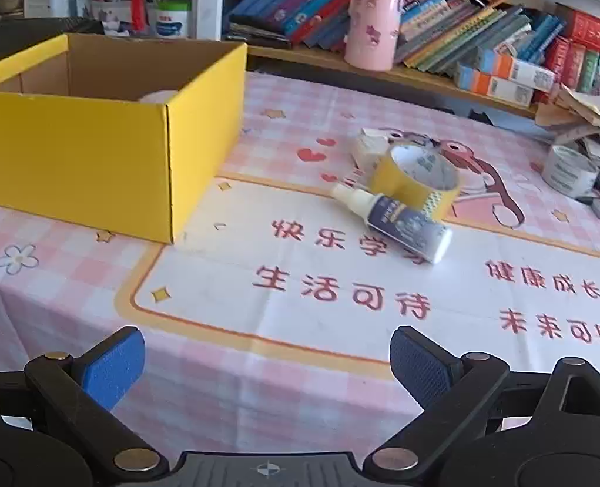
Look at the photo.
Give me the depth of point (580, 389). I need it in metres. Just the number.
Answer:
0.08
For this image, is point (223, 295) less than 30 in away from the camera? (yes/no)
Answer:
Yes.
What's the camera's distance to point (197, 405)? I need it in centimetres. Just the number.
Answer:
28
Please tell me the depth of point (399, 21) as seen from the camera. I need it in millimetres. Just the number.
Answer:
667
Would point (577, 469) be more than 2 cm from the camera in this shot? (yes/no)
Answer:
Yes.
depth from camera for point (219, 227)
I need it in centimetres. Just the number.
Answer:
37
